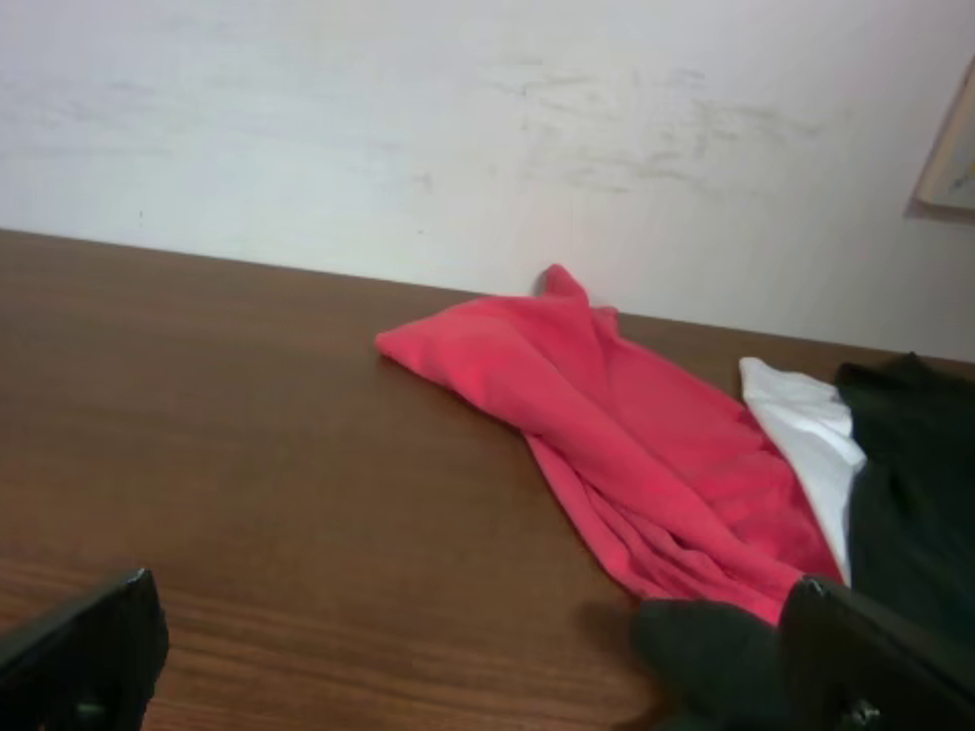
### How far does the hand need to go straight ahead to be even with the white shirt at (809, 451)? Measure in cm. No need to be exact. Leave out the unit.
28

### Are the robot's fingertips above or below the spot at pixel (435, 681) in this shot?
above

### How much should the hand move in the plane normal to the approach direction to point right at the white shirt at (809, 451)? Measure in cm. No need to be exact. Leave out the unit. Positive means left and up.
-21, -15

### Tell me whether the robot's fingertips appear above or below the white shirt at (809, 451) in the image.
below

